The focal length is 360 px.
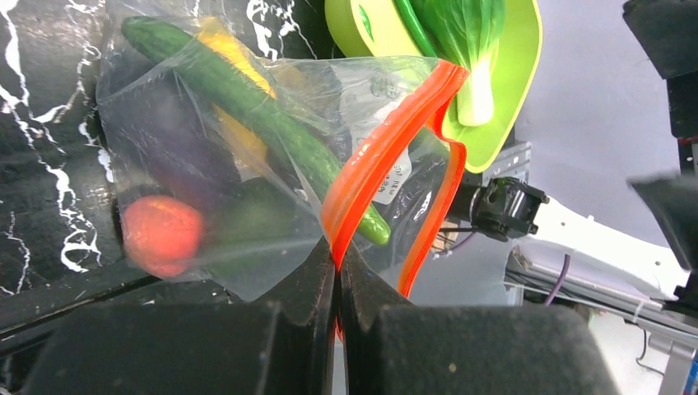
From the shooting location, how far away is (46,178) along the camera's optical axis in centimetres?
27.1

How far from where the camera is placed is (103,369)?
3.0 cm

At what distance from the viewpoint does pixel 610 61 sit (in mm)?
610

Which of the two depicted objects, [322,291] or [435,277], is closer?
[322,291]

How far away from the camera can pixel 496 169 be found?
705 mm

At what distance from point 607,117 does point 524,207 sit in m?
0.32

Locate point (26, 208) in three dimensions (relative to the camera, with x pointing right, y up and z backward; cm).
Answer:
(-24.0, -0.6, -26.7)

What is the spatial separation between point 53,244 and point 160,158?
126 millimetres

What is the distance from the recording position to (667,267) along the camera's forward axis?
44.3 cm

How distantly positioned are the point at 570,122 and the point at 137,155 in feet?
2.44

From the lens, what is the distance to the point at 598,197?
0.69 meters

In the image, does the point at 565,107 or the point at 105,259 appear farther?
the point at 565,107

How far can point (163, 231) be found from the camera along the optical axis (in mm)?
261

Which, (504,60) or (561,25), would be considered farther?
(561,25)

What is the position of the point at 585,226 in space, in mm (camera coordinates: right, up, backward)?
(322, -34, -467)

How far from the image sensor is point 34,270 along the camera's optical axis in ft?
0.91

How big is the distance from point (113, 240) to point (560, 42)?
775mm
